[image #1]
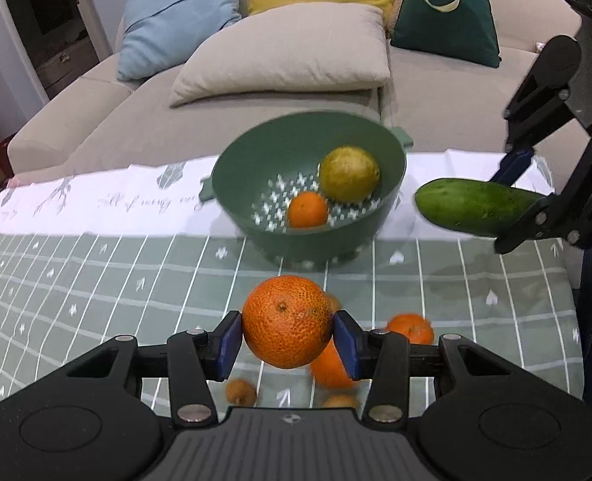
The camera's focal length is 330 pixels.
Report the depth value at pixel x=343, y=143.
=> Approx. 38.3cm
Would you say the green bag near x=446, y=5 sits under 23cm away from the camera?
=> No
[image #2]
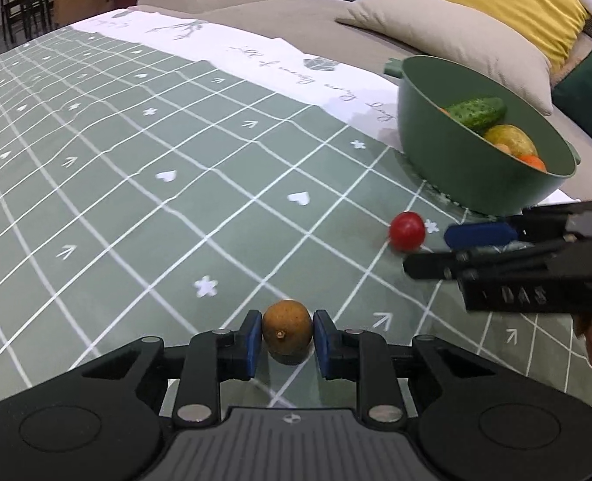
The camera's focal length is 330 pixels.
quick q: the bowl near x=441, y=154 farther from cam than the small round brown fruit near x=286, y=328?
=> Yes
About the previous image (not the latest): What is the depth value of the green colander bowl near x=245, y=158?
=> Approx. 36.9cm
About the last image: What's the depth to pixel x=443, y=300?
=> Approx. 20.3cm
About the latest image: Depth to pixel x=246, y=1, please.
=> Approx. 68.3cm
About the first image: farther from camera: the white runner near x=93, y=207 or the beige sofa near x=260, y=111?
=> The beige sofa
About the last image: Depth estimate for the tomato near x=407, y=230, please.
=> Approx. 21.1cm
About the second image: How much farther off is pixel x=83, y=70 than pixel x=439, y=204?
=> Approx. 8.9cm
